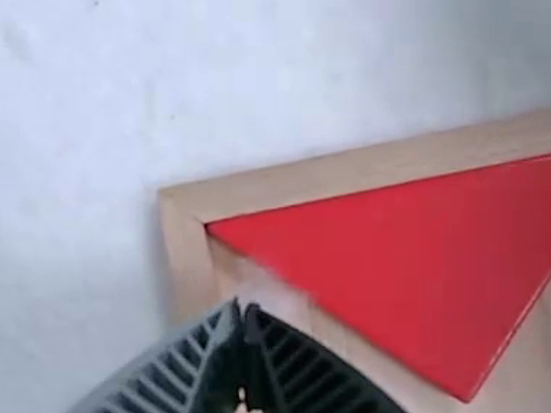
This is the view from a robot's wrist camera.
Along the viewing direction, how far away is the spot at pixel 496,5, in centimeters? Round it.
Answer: 16 centimeters
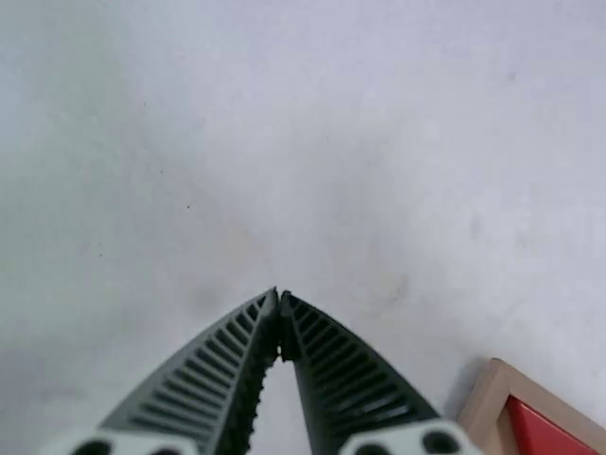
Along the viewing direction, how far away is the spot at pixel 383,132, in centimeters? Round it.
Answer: 20 centimeters
